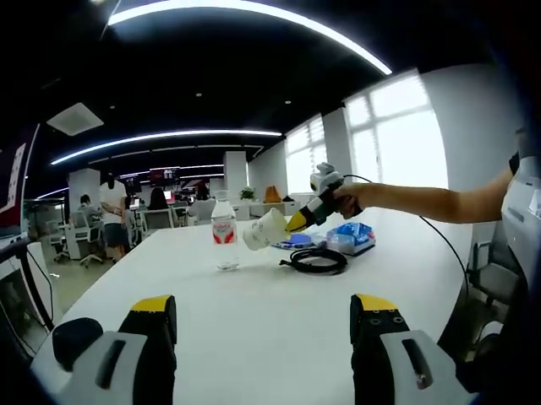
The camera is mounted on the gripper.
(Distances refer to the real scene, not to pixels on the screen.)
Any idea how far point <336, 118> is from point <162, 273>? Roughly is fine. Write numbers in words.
four hundred two centimetres
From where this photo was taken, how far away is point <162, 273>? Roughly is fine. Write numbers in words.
thirty-five centimetres
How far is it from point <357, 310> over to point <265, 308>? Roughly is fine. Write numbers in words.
nineteen centimetres
